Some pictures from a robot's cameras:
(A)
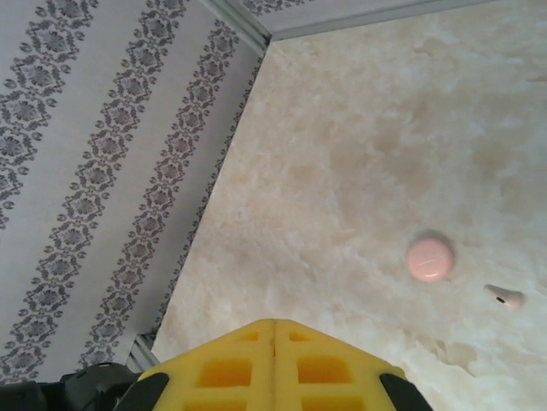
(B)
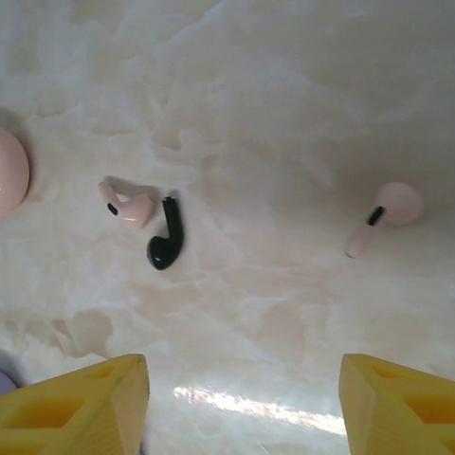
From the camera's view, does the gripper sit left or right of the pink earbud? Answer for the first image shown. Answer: left
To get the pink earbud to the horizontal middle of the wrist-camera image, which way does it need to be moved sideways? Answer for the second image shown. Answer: right
